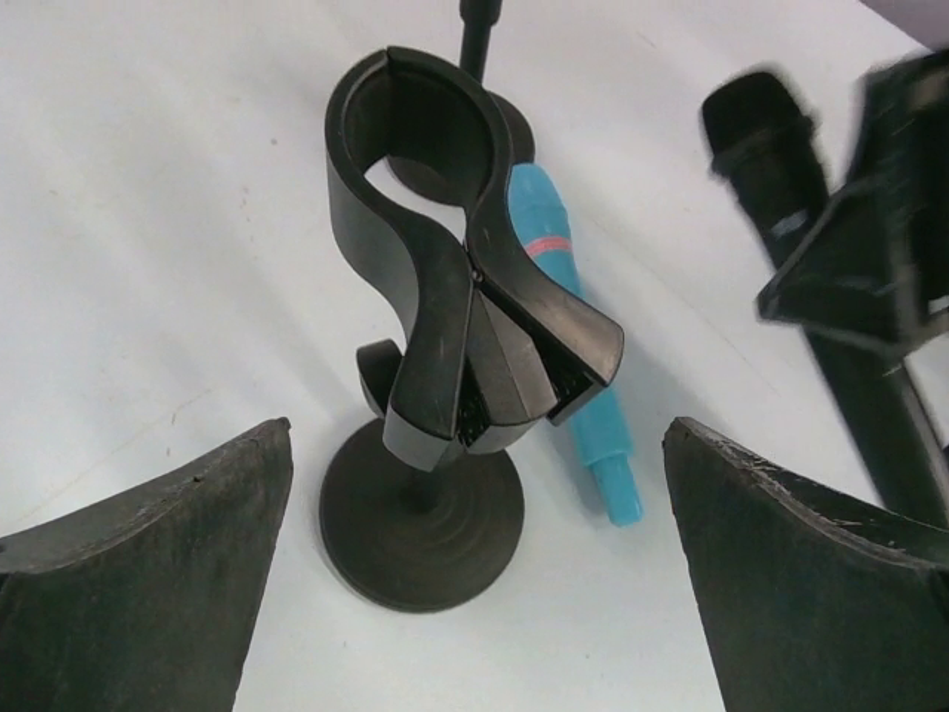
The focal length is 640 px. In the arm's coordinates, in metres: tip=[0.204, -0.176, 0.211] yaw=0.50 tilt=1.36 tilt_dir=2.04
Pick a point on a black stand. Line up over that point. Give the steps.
Black stand: pixel (420, 527)
Spot straight below the gripper: (476, 438)
Offset right in the picture ≈ -0.008 m
Offset up in the picture ≈ 0.025 m (measured parallel to the ground, though from here the point appears below the landing spot)
Picture right, in the arm's axes = (cos(yaw), sin(yaw)) = (cos(0.50), sin(0.50)) = (0.878, 0.479)
Picture up, in the arm's axes = (-sin(yaw), cos(yaw)) = (-0.479, 0.878)
Move = offset right × picture right + offset up × picture up = -0.008 × (0.878, 0.479) + 0.025 × (-0.479, 0.878) = (-0.019, 0.018) m
New position = tip + move = (0.204, -0.176) + (-0.019, 0.018) = (0.185, -0.158) m
Length of the move = √((-0.019)² + 0.018²) = 0.026 m
Lined up before moving (within 0.02 m)? 0.026 ≥ 0.02, so no
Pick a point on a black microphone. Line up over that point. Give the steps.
Black microphone: pixel (755, 125)
Spot straight below the gripper: (476, 438)
Offset right in the picture ≈ 0.121 m
Offset up in the picture ≈ 0.155 m
Picture right, in the arm's axes = (cos(yaw), sin(yaw)) = (cos(0.50), sin(0.50)) = (0.878, 0.479)
Picture up, in the arm's axes = (-sin(yaw), cos(yaw)) = (-0.479, 0.878)
Move = offset right × picture right + offset up × picture up = 0.121 × (0.878, 0.479) + 0.155 × (-0.479, 0.878) = (0.032, 0.194) m
New position = tip + move = (0.204, -0.176) + (0.032, 0.194) = (0.236, 0.018) m
Length of the move = √(0.032² + 0.194²) = 0.197 m
Lined up before moving (within 0.02 m)? 0.197 ≥ 0.02, so no
